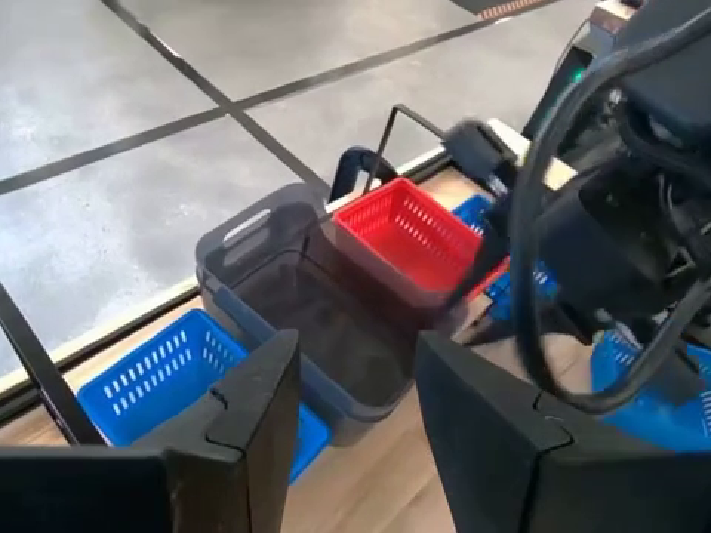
The camera sees the surface at (334, 452) at a depth of 0.44 m.
Of the surface at (307, 102) and the surface at (104, 347), the more remote from the camera is the surface at (307, 102).
The extra depth of the surface at (219, 34) over the surface at (701, 360) is 2.02 m.
From where the picture was taken, the surface at (369, 68) is about 2.65 m away.
